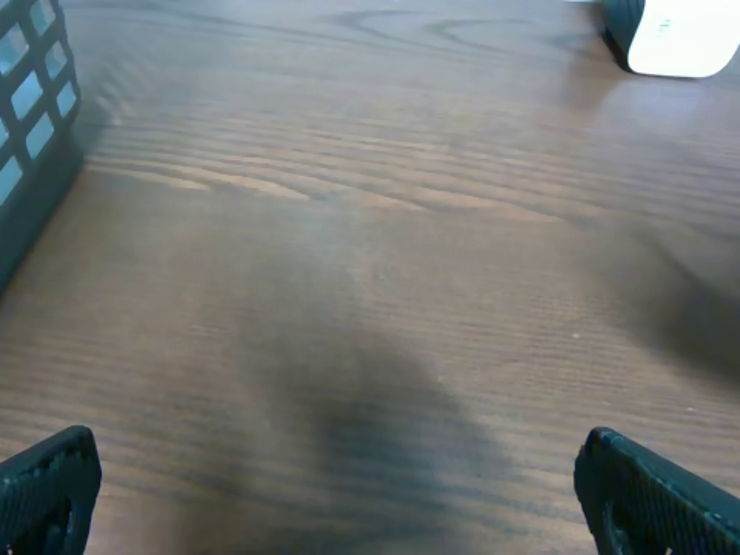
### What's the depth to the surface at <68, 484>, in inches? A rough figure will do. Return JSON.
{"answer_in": 3}

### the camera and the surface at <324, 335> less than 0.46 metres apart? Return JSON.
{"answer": true}

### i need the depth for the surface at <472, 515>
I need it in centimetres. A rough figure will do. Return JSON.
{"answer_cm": 20}

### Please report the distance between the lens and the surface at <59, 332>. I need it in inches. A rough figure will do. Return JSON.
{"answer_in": 9}

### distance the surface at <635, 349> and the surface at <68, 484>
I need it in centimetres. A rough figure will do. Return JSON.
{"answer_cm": 26}

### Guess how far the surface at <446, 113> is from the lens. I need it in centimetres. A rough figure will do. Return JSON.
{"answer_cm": 38}

